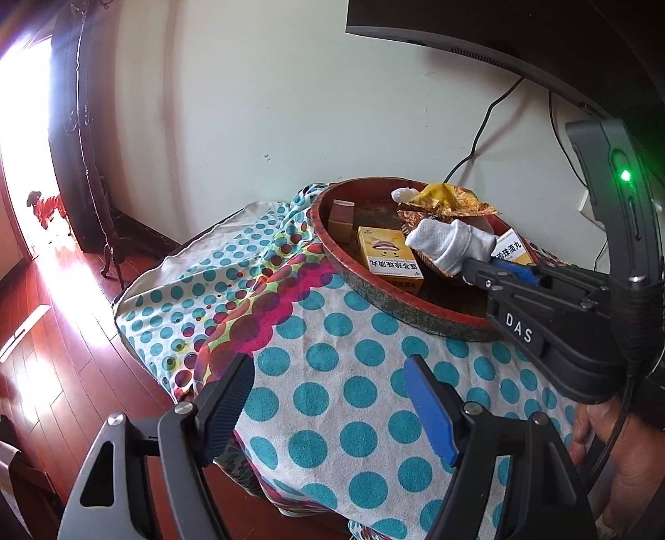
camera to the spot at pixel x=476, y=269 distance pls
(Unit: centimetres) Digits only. 16.4
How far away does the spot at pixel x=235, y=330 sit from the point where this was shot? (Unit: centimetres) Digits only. 20.0
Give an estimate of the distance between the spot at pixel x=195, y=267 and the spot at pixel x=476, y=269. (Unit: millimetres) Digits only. 485
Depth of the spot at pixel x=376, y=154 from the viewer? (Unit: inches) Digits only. 18.9
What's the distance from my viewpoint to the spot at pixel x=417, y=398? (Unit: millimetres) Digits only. 97
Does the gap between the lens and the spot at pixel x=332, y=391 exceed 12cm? yes
